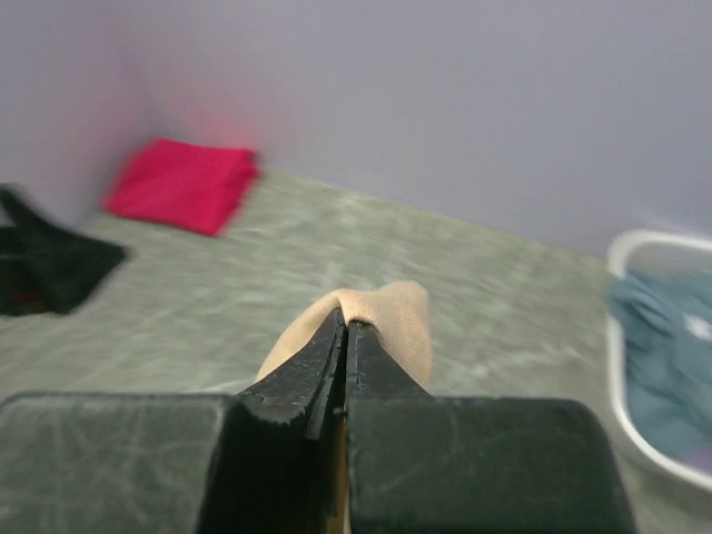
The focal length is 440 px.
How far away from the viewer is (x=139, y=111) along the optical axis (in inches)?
35.07

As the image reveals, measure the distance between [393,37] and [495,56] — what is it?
0.465 ft

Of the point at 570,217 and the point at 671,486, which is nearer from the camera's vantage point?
the point at 671,486

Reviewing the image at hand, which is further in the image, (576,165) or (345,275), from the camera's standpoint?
(345,275)

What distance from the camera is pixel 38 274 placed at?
30.7 cm

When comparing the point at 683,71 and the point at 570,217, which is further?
the point at 570,217

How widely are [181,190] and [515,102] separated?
60.3 cm

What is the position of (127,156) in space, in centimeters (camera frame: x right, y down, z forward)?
(-48.7, -22.3, 89.2)

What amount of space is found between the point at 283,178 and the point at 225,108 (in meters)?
0.169

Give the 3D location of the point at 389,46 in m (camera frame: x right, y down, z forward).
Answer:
(0.035, -0.306, 0.611)

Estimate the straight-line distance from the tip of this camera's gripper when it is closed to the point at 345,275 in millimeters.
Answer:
588

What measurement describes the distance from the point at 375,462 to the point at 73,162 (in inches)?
37.20

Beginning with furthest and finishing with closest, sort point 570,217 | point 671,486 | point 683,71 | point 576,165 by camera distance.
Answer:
point 570,217
point 576,165
point 671,486
point 683,71

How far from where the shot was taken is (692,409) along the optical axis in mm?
484

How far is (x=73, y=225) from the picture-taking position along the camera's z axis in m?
0.820

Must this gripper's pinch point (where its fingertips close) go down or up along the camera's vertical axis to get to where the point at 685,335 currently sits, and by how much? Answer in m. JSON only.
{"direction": "down", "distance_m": 0.066}

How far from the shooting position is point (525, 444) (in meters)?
0.032

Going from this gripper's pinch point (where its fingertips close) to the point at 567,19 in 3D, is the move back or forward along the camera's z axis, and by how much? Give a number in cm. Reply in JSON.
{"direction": "forward", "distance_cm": 35.1}

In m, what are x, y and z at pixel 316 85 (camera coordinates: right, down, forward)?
(-0.078, -0.292, 0.709)

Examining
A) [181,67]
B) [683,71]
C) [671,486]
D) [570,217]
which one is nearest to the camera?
[683,71]

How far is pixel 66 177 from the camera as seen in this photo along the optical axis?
78.1 centimetres

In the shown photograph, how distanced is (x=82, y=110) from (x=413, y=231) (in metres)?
0.630

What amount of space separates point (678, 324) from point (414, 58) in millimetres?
484

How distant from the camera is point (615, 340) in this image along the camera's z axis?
560 mm

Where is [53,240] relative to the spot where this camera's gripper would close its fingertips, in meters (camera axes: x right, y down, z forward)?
(-0.225, -0.036, 0.172)

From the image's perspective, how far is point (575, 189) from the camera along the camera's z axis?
0.662m

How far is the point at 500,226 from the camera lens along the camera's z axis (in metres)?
0.777
